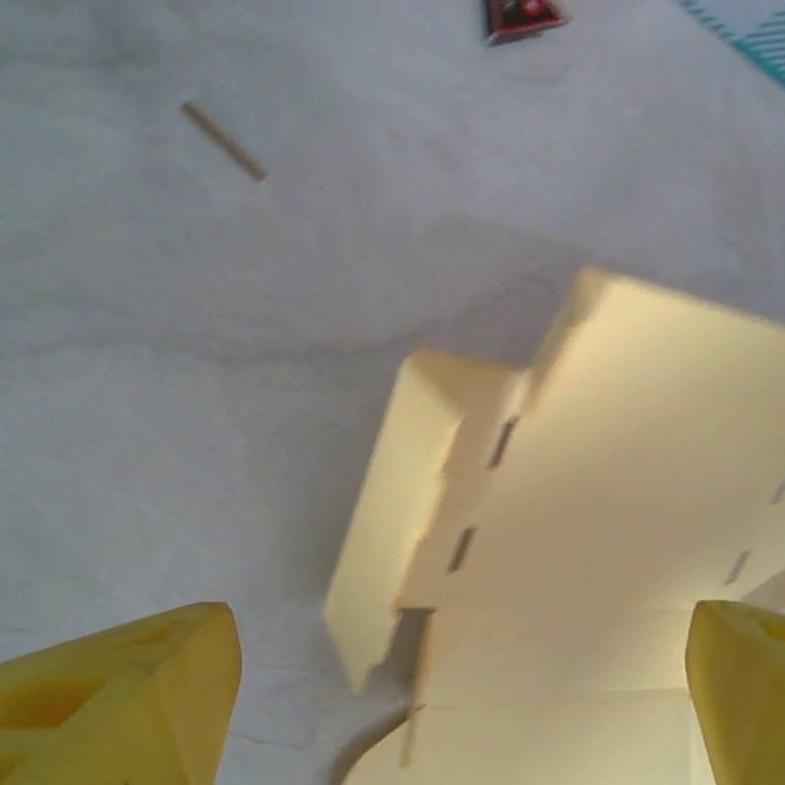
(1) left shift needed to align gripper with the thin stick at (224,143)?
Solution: yep
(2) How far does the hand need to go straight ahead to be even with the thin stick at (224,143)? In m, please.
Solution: 0.208 metres
